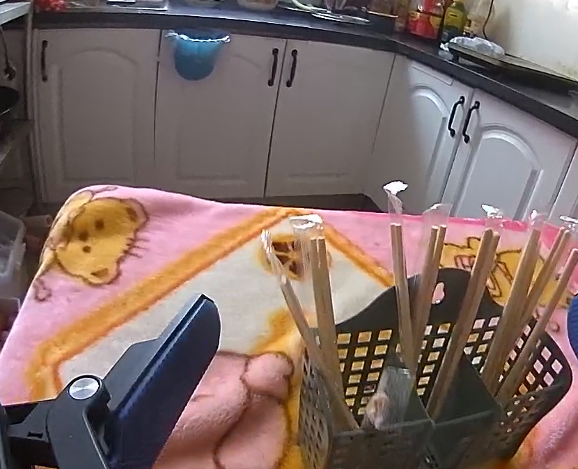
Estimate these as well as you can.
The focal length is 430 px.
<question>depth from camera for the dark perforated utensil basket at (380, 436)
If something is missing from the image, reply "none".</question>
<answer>22.4 centimeters</answer>
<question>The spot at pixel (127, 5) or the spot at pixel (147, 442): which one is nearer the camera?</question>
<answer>the spot at pixel (147, 442)</answer>
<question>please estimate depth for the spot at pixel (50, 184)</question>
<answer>131.2 centimeters</answer>
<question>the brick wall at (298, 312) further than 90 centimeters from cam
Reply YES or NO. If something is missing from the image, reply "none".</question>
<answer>none</answer>
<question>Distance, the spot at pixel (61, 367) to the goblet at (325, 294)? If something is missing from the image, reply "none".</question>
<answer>none</answer>
